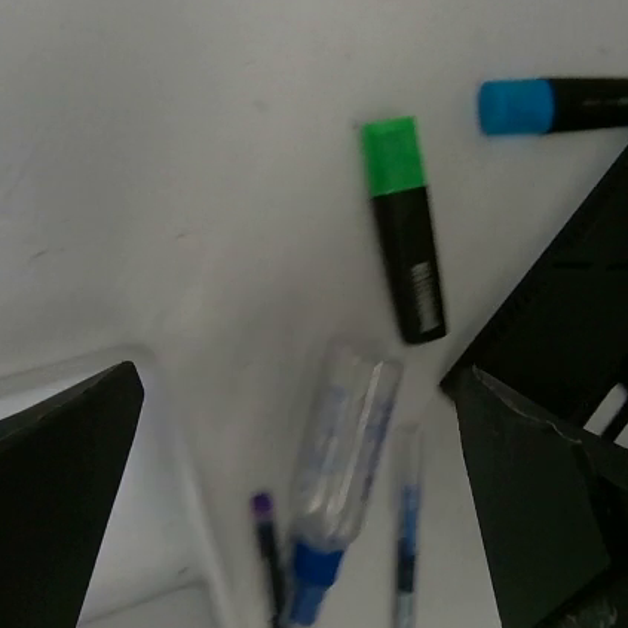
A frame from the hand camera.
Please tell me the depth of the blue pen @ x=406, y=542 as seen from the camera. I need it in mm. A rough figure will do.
~288 mm
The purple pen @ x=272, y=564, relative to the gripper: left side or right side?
Left
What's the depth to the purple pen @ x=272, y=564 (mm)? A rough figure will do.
~269 mm
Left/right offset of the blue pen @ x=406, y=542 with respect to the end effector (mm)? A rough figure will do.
Right: 48 mm
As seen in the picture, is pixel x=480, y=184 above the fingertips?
Yes
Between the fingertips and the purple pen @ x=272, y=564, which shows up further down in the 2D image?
The purple pen @ x=272, y=564
